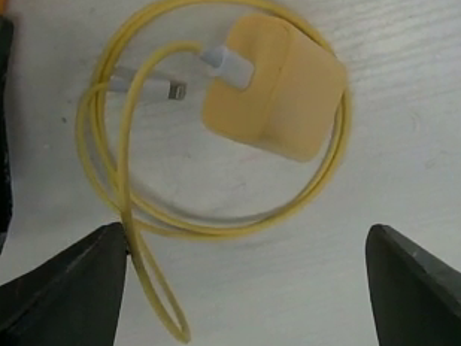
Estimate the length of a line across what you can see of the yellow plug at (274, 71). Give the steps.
Real size ≈ 4.0 cm
Edge pixels: (247, 144), (292, 25)
Size in pixels = √((292 − 247)² + (144 − 25)²) = 127 px
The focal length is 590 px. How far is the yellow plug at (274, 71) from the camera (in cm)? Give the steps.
Distance = focal length × real size / size in pixels = 590 × 4.0 / 127 = 18.6 cm
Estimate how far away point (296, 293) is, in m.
0.281
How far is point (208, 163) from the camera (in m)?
0.250
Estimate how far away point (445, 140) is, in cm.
25.0
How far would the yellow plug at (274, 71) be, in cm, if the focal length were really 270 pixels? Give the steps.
Distance = focal length × real size / size in pixels = 270 × 4.0 / 127 = 8.5 cm
